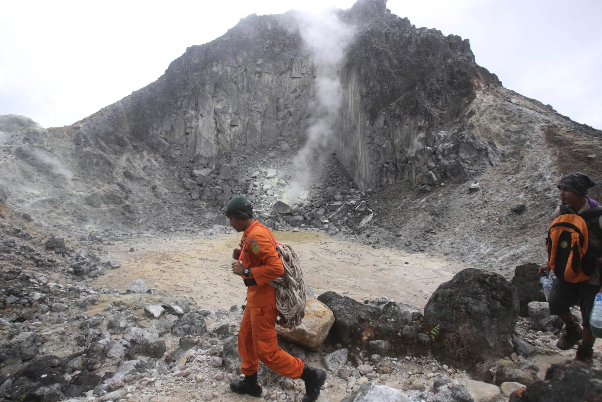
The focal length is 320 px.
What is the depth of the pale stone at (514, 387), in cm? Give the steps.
Endpoints: (502, 393), (521, 383)
True size ≈ 17.4 cm
Apparent size = √((521 - 502)² + (393 - 383)²) = 21 px
Depth = focal length · true size / apparent size = 320 · 17.4 / 21 = 265.1 cm
